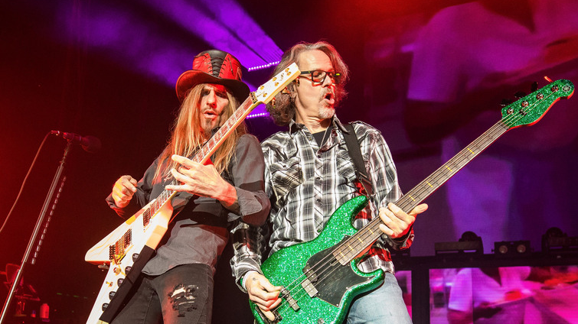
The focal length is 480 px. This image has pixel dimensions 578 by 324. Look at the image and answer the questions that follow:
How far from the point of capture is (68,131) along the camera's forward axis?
5.22 m

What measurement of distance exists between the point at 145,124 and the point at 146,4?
4.60 ft

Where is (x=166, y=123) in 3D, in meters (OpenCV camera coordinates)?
(-1.47, -0.46, 5.83)

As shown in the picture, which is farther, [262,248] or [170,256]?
[262,248]

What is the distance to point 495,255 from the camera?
5.38 metres

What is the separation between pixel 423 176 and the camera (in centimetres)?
627

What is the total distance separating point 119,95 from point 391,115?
3.46m

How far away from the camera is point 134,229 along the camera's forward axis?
8.55ft

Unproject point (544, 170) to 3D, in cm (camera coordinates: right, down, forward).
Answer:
(302, 9, 569)

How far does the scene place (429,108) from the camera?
6.35 m

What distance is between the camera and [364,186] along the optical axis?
8.45 feet

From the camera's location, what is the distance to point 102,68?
5.47 meters

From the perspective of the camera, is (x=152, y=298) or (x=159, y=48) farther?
(x=159, y=48)

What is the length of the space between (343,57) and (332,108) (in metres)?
3.73

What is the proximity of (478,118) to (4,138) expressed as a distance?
17.5 ft

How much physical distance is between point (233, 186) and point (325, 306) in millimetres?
722

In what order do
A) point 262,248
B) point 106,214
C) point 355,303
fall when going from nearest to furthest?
1. point 355,303
2. point 262,248
3. point 106,214

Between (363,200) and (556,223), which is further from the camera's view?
(556,223)

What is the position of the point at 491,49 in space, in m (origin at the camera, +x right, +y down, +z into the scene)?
(2.54, -1.41, 6.05)

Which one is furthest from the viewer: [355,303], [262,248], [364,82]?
[364,82]

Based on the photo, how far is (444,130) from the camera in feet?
20.5

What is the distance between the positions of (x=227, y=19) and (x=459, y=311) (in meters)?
4.54

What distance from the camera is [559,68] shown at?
226 inches
